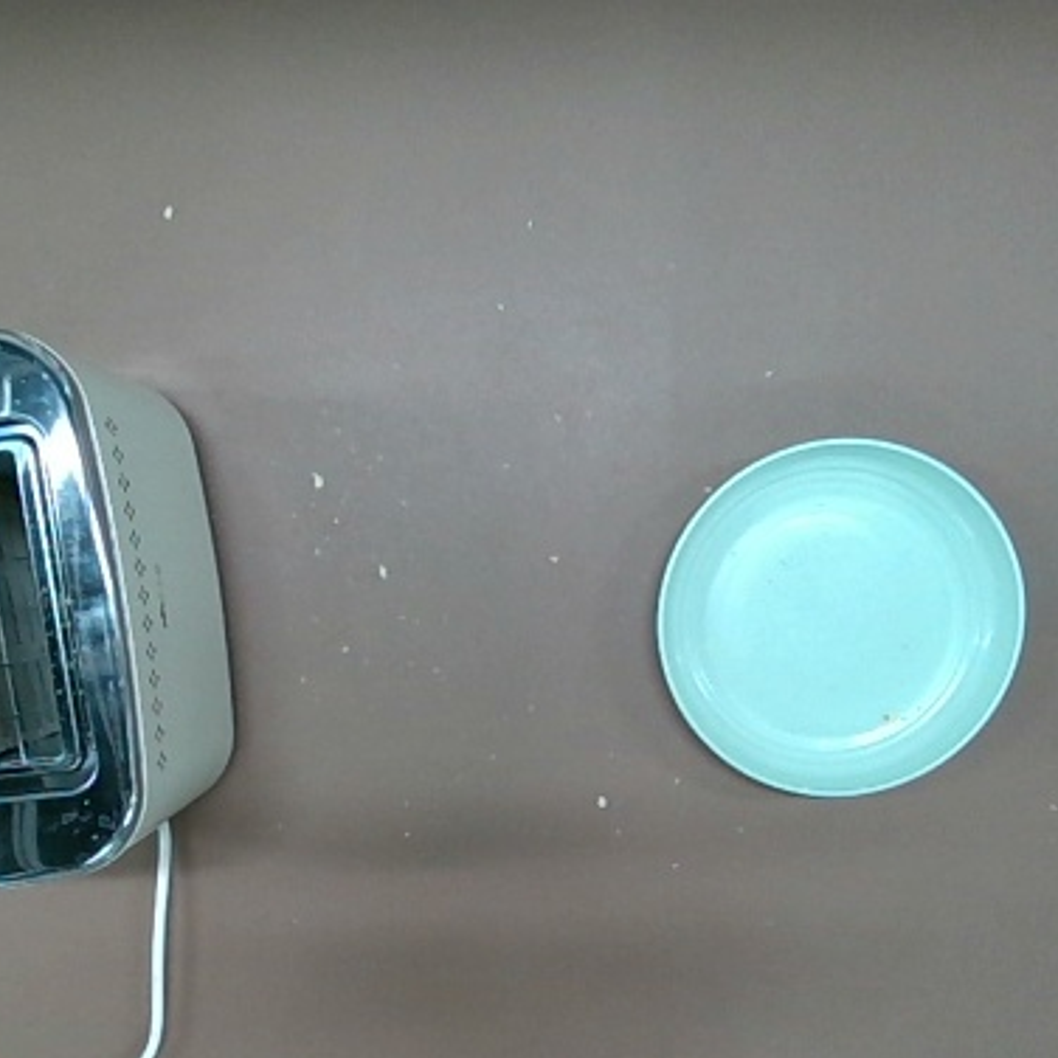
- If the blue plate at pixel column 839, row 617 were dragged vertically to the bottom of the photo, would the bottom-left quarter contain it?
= no
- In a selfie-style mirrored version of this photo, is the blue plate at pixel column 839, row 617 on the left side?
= yes
